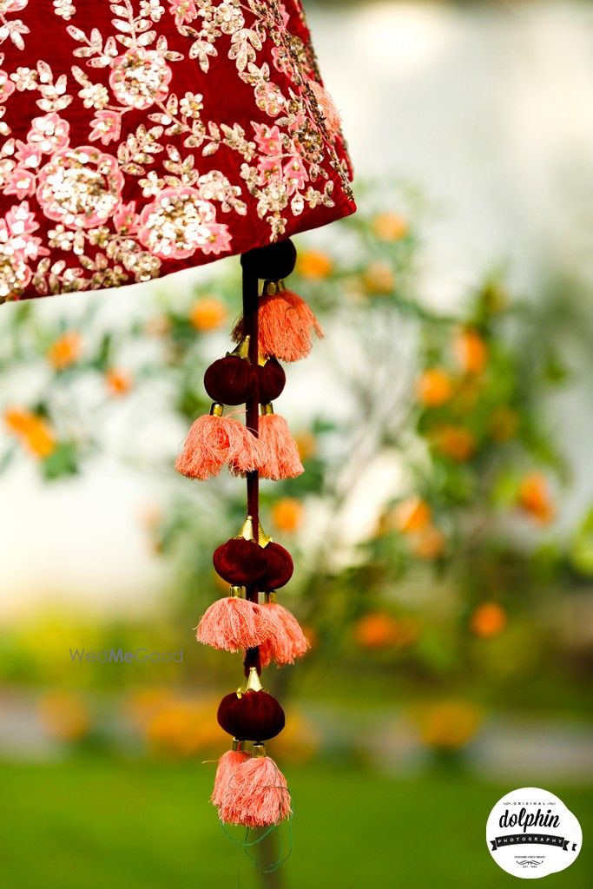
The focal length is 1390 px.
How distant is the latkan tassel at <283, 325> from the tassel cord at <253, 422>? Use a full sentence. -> The direct distance between the tassel cord at <253, 422> and the latkan tassel at <283, 325> works out to 56 millimeters.
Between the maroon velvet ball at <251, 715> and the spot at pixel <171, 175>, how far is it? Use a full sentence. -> The maroon velvet ball at <251, 715> lies at a distance from the spot at pixel <171, 175> of about 274 millimeters.
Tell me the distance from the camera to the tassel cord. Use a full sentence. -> The tassel cord has a depth from the camera of 739 millimeters.
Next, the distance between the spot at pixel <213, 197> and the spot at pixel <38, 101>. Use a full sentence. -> The Euclidean distance from the spot at pixel <213, 197> to the spot at pixel <38, 101> measures 93 millimeters.
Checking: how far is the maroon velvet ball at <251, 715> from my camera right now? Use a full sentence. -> The distance between the lens and the maroon velvet ball at <251, 715> is 711 millimeters.
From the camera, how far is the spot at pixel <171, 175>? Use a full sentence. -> The photo places the spot at pixel <171, 175> at a depth of 651 millimeters.
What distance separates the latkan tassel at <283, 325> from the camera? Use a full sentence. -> The estimated depth of the latkan tassel at <283, 325> from the camera is 749 millimeters.
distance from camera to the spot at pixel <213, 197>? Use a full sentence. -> The camera sees the spot at pixel <213, 197> at a depth of 654 millimeters.
